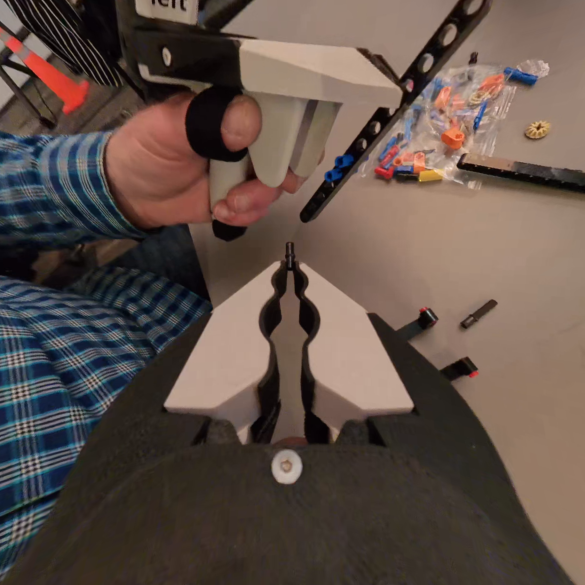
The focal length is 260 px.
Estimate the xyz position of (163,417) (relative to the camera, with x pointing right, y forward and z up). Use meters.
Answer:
(-0.031, 0.061, -0.030)

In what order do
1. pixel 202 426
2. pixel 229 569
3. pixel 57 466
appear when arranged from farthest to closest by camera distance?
pixel 57 466 > pixel 202 426 > pixel 229 569

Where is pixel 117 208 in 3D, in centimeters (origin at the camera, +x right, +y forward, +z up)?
(-13.3, 19.2, 6.4)

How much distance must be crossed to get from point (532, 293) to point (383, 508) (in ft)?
0.566

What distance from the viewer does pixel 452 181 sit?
0.192 meters

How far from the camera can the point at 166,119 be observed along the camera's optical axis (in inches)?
5.36

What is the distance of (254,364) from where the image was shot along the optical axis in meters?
0.075

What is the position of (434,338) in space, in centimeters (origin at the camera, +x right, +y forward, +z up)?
(9.2, 16.9, -2.9)

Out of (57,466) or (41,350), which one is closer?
(57,466)

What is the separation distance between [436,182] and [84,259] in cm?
209.9

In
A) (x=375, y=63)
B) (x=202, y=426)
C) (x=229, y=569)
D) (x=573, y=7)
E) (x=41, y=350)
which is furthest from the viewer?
(x=573, y=7)

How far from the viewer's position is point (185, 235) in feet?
1.028

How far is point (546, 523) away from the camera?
129mm

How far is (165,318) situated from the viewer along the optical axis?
279 mm

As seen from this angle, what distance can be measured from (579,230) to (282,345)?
0.204 metres

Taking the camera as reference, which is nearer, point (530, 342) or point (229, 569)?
point (229, 569)

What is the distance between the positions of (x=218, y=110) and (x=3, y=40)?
375.9 cm

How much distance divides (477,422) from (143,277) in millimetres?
322

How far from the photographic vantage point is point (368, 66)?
0.094 m

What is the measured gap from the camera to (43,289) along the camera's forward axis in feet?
0.766

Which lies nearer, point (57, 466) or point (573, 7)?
point (57, 466)

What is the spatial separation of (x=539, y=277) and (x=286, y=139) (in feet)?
0.551

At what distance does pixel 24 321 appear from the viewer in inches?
7.06
